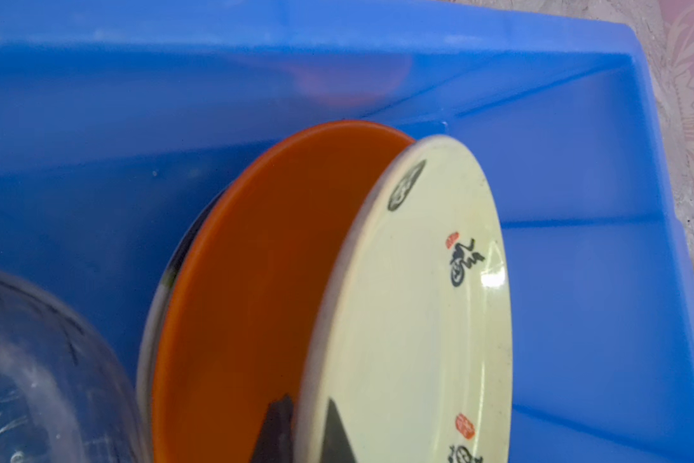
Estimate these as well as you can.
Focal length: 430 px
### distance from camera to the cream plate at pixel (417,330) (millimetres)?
Around 153 millimetres.

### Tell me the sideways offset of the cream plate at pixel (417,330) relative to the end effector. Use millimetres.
40 millimetres to the right.

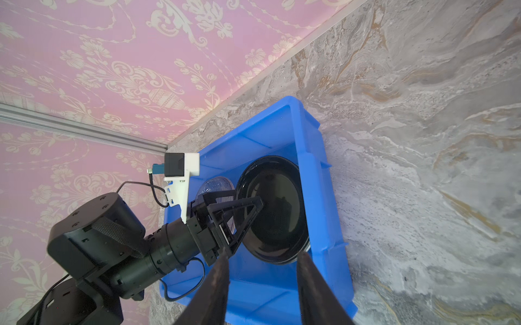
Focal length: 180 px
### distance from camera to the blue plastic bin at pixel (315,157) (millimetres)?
Around 193 millimetres.

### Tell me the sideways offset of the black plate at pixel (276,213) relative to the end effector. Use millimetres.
24 millimetres to the right.

